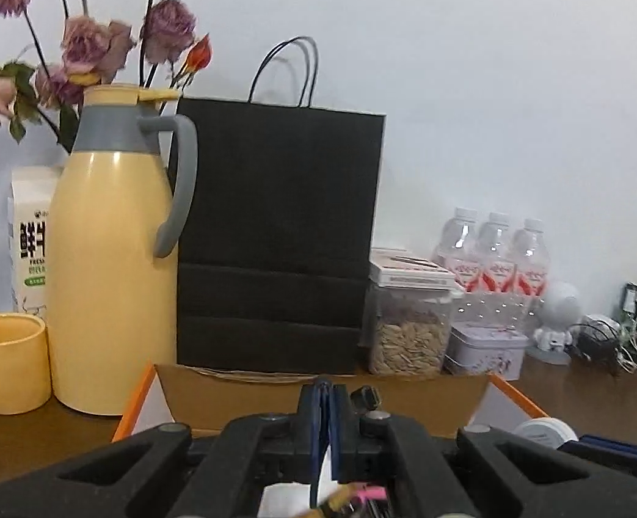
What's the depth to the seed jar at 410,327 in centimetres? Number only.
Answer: 55.9
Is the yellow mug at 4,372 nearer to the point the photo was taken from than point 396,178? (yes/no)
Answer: Yes.
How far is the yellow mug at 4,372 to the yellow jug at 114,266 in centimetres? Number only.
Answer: 15.5
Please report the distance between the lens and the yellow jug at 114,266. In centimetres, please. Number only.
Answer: 37.5
